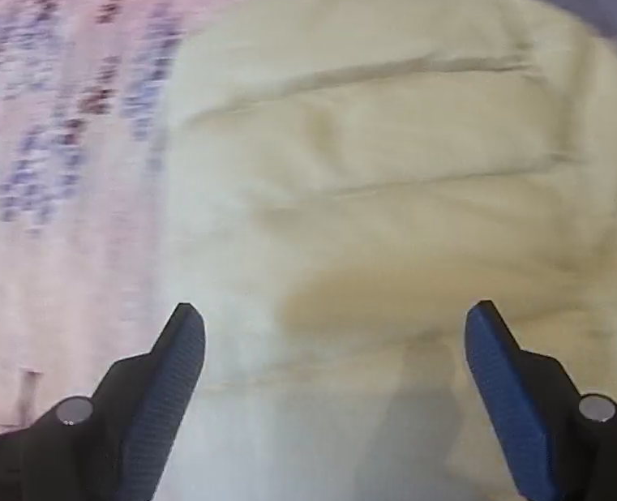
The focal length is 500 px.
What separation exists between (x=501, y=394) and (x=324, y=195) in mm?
88

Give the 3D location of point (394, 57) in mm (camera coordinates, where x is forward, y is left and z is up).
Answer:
(173, -32, 71)

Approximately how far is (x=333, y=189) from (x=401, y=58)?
0.058 metres

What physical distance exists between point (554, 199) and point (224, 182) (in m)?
0.114

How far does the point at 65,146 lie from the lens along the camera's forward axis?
0.886 feet

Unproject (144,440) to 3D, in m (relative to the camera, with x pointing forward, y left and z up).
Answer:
(0.082, 0.029, -0.035)

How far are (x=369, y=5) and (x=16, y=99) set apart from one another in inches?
9.18

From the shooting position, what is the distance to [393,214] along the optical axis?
0.502 ft

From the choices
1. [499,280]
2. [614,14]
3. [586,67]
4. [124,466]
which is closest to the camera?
[124,466]

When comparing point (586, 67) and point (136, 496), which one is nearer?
point (136, 496)

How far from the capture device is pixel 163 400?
9.2cm

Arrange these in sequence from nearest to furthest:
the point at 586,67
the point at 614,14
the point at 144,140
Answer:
the point at 586,67 → the point at 144,140 → the point at 614,14

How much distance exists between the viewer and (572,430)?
0.071 meters

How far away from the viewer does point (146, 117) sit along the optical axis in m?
0.285

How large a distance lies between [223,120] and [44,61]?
0.645 feet

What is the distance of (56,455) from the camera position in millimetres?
67

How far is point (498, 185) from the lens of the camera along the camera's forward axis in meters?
0.156

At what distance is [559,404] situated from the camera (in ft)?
0.254

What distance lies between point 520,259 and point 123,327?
0.191m

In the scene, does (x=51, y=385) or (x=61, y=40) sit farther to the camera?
(x=61, y=40)

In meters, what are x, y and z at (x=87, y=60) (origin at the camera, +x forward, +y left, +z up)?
(0.292, 0.149, 0.122)

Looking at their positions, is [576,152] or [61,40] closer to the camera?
[576,152]

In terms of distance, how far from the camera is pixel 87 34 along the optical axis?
0.977 feet
